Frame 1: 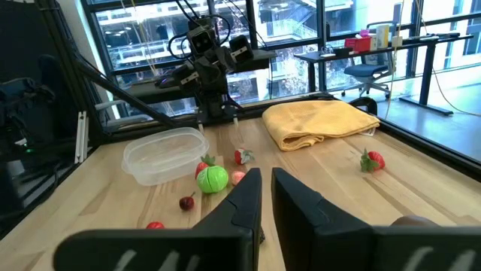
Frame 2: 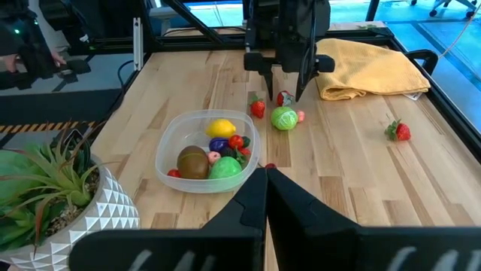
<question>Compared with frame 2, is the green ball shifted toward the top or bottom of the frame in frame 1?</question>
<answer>bottom</answer>
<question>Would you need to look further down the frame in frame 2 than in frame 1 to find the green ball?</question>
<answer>no</answer>
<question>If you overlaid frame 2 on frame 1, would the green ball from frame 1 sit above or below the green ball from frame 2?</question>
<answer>below</answer>
